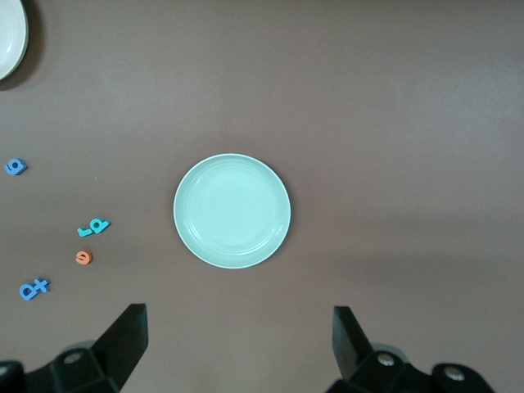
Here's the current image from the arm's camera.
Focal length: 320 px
how wide the pale green plate seen at (232,208) is?
A: 0.197 m
B: 0.128 m
C: 0.303 m
D: 0.468 m
=> A
If I'm looking through this camera, how far away is the pale green plate seen at (232,208)?
A: 0.552 m
B: 0.168 m
C: 0.093 m
D: 0.304 m
=> A
